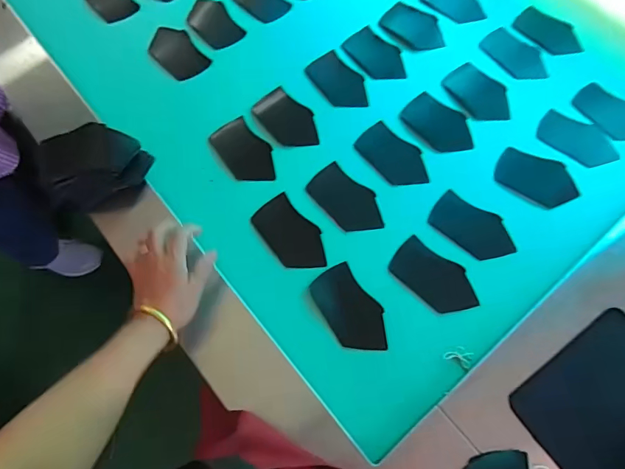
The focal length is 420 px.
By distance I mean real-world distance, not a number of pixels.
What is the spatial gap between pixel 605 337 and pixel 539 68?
48.5 cm

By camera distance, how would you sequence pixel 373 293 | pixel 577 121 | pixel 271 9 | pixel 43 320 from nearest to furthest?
pixel 373 293 < pixel 577 121 < pixel 271 9 < pixel 43 320

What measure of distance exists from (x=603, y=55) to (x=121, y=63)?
877 millimetres

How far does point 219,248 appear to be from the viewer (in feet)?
2.010

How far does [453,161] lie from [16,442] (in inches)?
25.56

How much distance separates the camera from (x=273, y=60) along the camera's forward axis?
2.534ft

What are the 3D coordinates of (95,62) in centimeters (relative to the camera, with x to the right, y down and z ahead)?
(-38.4, -30.5, 74.5)

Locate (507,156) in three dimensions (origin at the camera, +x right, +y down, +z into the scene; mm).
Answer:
(321, -128, 694)

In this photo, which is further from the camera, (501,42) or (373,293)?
(501,42)

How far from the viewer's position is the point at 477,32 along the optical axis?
80.7cm

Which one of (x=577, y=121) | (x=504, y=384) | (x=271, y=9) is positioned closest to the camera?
(x=504, y=384)

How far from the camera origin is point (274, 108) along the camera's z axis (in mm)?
720

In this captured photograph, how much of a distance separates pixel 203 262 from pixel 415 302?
0.306 meters

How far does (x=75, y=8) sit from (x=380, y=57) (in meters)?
0.591

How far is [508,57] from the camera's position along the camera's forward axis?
774 millimetres

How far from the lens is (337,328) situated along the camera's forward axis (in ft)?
1.907

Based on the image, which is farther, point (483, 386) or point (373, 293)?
point (373, 293)

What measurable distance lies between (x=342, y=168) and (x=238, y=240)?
204 mm

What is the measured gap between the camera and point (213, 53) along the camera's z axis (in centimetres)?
78.1

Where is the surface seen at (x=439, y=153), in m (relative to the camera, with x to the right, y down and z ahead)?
(0.208, -0.133, 0.689)

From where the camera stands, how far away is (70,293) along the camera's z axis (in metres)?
1.389

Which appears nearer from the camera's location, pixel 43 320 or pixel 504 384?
pixel 504 384

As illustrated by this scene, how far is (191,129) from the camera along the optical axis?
27.51 inches
